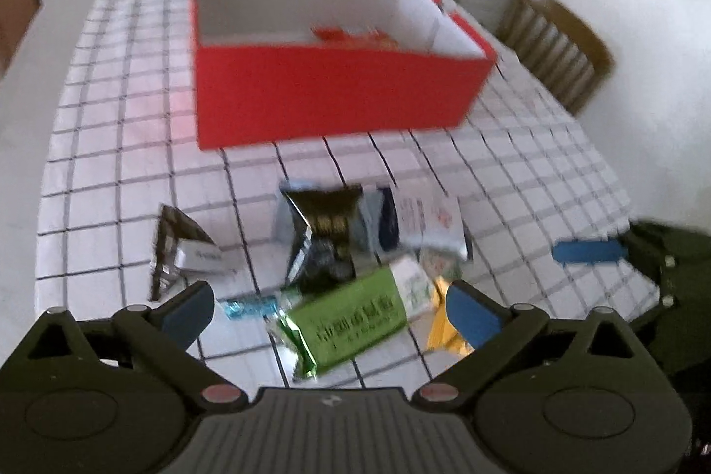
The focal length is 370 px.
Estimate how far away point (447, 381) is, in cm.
6.3
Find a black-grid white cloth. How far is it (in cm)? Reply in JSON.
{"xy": [528, 177], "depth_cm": 38.0}
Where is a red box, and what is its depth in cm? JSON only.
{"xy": [267, 82], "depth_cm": 26.4}
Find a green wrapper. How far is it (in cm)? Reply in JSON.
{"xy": [333, 327], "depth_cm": 22.0}
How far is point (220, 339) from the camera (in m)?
0.22
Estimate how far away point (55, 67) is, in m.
0.34
